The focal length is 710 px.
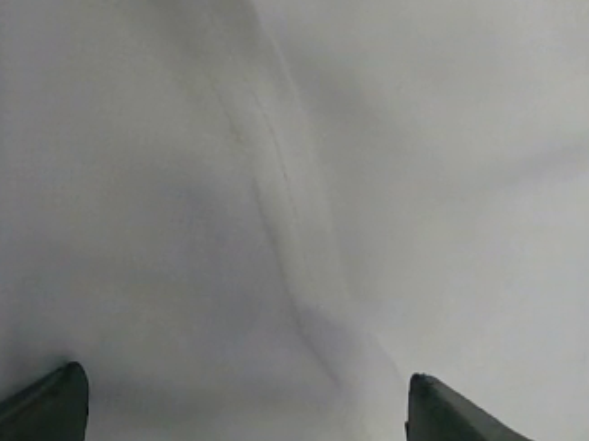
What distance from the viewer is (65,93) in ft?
0.417

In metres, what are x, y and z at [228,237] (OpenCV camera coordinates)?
(-0.014, 0.004, 0.155)

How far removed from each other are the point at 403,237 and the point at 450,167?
2.2 centimetres

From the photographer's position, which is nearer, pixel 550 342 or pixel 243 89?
pixel 243 89

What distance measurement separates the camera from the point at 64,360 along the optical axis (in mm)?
144

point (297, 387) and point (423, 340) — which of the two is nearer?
point (297, 387)

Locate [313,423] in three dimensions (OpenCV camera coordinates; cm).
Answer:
(0.5, 5.6, 18.9)

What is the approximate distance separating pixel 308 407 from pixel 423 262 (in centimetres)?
5.0

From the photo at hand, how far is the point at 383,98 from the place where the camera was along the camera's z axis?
16.8cm

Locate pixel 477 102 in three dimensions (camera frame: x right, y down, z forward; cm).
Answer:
(4.6, -2.9, 18.4)

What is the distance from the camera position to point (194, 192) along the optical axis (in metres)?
0.147

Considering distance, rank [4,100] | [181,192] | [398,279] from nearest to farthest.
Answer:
[4,100], [181,192], [398,279]

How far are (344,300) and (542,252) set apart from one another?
7.5 cm

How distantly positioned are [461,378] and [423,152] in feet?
0.271

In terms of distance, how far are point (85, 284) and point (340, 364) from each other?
0.077 meters

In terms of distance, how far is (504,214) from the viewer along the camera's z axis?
20.6 centimetres

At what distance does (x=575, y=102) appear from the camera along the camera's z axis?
20.3cm

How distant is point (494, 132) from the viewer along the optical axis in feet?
0.628

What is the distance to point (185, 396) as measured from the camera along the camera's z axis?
16.2 centimetres

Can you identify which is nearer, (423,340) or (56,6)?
(56,6)

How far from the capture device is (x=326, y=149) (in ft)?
0.537

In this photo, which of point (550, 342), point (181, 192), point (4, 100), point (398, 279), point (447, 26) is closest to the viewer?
point (4, 100)
